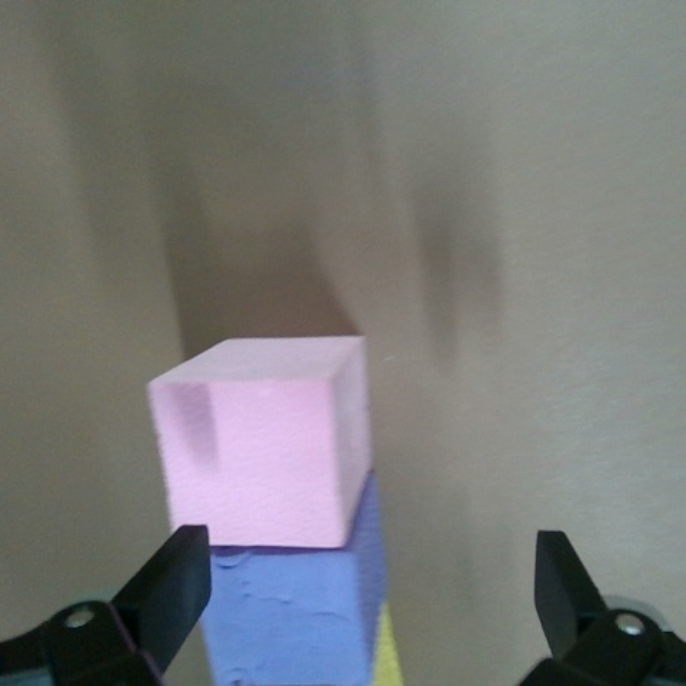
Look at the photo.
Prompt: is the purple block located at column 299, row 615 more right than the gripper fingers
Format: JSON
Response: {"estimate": false}

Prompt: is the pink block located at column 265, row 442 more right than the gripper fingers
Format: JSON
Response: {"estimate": false}

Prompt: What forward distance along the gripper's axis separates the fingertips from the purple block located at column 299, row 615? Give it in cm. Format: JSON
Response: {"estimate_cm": 3.3}

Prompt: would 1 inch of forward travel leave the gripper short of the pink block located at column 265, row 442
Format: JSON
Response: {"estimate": false}

